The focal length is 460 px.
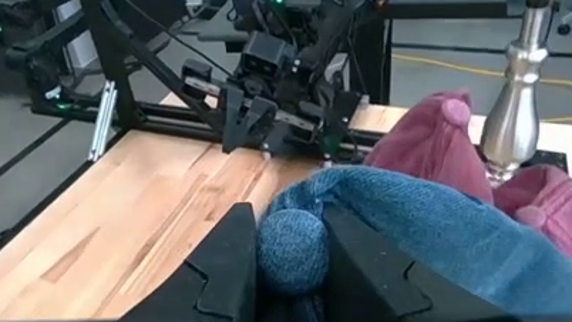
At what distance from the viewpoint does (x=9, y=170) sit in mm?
2416

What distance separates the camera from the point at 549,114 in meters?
2.308

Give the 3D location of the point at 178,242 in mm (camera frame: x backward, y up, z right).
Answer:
(-652, -116, -154)

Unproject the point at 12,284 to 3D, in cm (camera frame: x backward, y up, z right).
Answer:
(-61.3, -17.1, -38.1)

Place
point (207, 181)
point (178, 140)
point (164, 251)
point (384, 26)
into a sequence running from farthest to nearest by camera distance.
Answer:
1. point (384, 26)
2. point (178, 140)
3. point (207, 181)
4. point (164, 251)

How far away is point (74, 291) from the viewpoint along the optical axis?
1.959ft

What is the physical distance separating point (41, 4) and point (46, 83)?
167mm

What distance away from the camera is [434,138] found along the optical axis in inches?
10.58

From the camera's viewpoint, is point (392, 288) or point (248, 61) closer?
point (392, 288)

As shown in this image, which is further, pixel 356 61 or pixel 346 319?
pixel 356 61

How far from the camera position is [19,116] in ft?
9.585

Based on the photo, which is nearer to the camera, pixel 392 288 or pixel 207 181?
pixel 392 288

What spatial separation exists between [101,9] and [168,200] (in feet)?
1.134

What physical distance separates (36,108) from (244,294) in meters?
1.091

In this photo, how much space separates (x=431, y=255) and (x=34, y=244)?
0.701 meters

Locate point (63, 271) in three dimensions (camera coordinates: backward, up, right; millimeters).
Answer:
(-625, -155, -313)

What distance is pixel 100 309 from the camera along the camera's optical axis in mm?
570

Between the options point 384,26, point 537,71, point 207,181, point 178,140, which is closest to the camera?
point 537,71

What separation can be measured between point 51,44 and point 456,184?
95.9 centimetres

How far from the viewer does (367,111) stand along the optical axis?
2.870ft

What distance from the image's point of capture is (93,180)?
787 millimetres

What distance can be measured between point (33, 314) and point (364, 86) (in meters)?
0.836

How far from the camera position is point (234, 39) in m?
1.107
